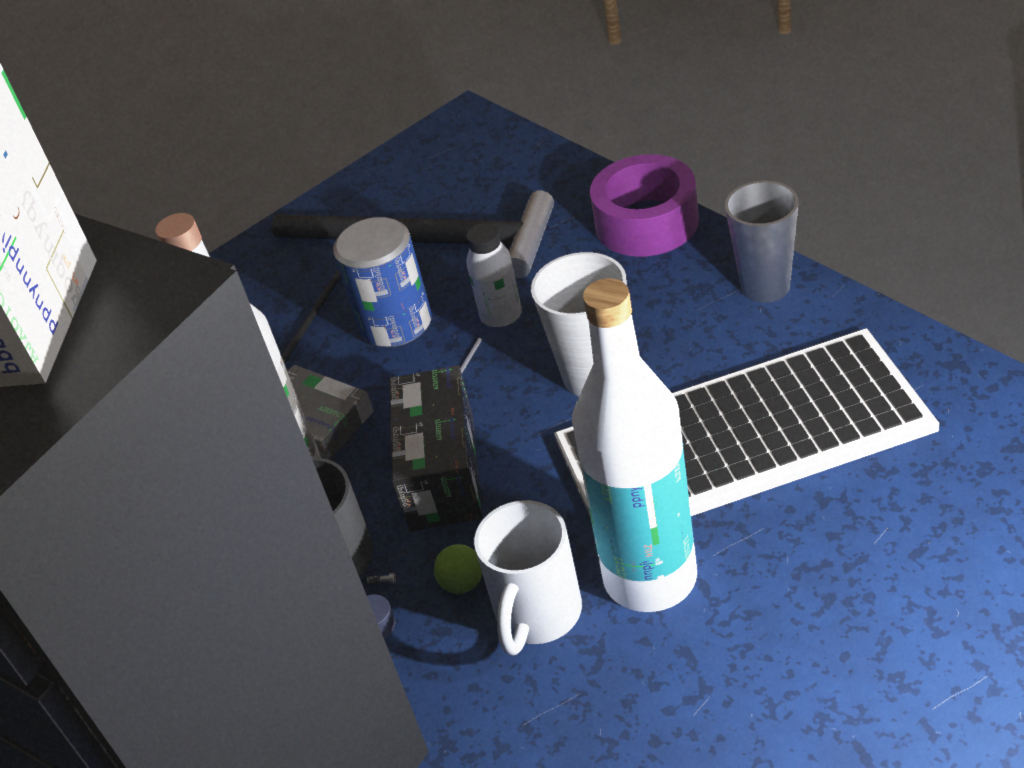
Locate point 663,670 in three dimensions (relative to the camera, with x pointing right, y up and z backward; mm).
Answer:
(115, -217, -1035)

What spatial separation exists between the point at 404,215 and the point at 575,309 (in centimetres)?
32.1

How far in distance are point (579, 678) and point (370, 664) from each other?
0.653ft

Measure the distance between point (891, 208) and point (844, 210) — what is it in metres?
0.09

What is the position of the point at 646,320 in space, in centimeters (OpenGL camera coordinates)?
(12.9, 6.1, -131.4)

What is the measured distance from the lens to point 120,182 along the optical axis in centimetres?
304.5

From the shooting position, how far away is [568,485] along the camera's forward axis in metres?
1.18

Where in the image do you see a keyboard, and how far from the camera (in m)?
[787, 420], 1.170 m

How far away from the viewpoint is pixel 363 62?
323.9 centimetres

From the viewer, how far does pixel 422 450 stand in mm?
1145

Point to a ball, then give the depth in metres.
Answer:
[457, 569], 1.091 metres

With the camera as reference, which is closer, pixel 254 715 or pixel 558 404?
pixel 254 715

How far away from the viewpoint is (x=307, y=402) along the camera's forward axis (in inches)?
49.98

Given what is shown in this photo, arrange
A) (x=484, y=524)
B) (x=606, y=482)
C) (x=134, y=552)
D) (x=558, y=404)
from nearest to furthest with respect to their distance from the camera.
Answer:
(x=134, y=552) < (x=606, y=482) < (x=484, y=524) < (x=558, y=404)

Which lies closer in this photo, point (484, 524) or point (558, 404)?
point (484, 524)

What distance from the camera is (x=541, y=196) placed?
4.716 feet

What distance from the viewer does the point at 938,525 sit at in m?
1.09

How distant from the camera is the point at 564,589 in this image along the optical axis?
1.04 meters

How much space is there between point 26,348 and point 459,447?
539 millimetres
